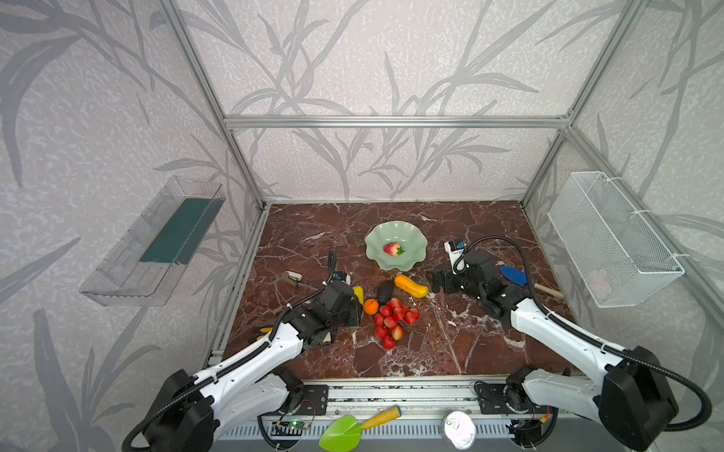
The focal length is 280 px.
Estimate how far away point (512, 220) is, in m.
1.188
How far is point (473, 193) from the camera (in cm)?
125.9
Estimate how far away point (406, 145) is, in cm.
107.1
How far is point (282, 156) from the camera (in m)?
1.092
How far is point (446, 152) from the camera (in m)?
1.093
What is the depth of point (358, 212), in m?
1.209
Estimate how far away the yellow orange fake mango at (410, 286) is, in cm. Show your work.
Edge pixels: (394, 279), (426, 294)
Real size ~ 11.9 cm
Apparent size = sqrt((426 - 394)**2 + (294 - 279)**2) = 35 px
Distance = focal length * real size / apparent size = 280 * 11.9 / 35 = 95.2 cm
